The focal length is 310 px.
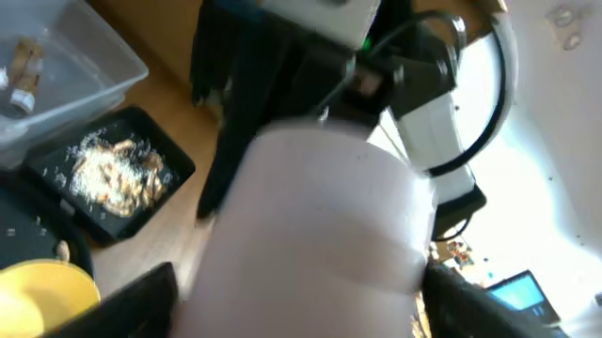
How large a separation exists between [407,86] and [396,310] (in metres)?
0.193

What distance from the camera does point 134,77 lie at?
0.628 m

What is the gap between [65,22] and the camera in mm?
583

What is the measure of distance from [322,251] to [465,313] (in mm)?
37

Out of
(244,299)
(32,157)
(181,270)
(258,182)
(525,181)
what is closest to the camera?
(244,299)

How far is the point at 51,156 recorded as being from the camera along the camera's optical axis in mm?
471

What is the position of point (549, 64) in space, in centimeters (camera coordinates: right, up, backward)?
(180.9, 76.9, -219.8)

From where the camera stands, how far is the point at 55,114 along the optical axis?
16.49 inches

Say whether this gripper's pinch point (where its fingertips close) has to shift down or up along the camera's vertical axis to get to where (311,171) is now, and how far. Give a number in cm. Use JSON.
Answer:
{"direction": "up", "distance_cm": 3.3}

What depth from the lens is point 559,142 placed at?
2.414 metres

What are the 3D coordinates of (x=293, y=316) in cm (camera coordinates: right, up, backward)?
(-0.2, -3.0, -6.2)

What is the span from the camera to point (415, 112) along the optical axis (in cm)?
26.8

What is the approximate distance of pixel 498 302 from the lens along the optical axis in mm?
66

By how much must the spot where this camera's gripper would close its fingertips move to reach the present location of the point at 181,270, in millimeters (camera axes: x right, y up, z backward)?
(-218, -151, -458)

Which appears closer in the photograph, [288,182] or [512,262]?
[288,182]

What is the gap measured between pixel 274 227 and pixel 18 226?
483 millimetres

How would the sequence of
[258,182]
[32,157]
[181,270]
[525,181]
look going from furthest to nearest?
[525,181] → [181,270] → [32,157] → [258,182]

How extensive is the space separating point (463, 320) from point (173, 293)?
0.263 ft

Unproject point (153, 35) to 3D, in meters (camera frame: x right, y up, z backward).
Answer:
(-0.400, 0.365, -0.821)

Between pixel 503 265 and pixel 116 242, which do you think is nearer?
pixel 116 242

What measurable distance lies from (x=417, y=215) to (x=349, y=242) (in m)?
0.026

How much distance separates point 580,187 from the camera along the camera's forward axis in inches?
99.64

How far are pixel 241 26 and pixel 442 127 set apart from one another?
9.03 inches

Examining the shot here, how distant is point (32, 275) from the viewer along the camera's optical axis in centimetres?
35.1

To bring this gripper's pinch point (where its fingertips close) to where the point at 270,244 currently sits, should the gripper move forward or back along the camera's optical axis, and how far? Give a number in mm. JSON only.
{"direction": "back", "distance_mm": 25}

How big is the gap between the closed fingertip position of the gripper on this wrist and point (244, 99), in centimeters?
6.2

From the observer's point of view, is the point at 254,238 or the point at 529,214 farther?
the point at 529,214
